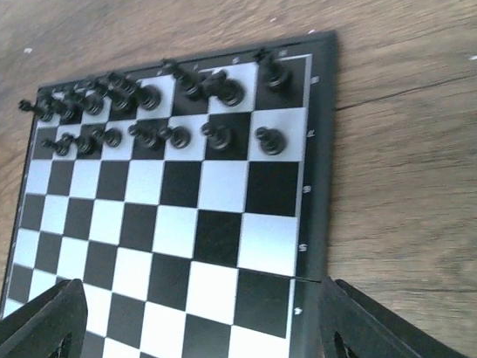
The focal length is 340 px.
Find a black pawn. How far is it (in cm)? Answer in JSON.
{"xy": [272, 140], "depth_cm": 19.2}
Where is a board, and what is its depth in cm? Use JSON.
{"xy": [194, 244], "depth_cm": 21.6}
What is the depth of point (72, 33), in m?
0.353
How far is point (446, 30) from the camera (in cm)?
18.0
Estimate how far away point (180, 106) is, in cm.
24.2
